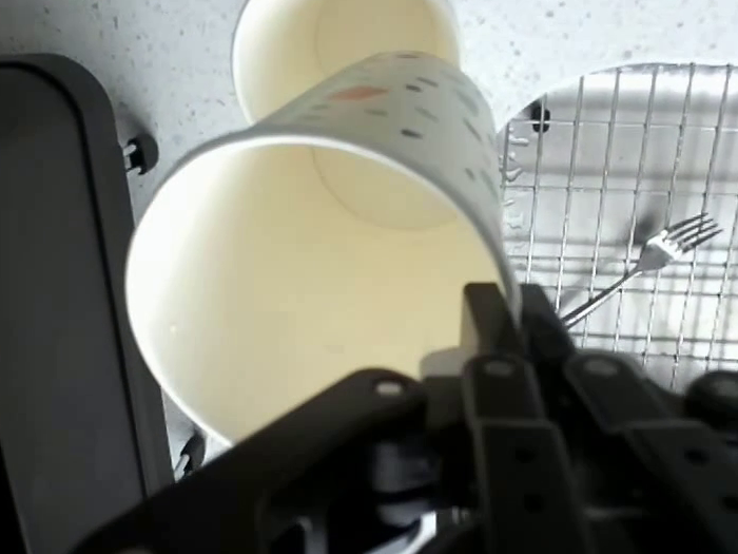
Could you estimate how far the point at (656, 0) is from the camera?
About 36.8 centimeters.
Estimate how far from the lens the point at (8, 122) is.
About 28.3 centimeters.
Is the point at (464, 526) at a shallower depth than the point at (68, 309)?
Yes.
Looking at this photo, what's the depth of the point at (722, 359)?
About 68.6 centimeters.
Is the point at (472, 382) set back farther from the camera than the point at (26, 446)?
No.
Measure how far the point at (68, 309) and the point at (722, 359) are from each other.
About 57.2 centimeters.
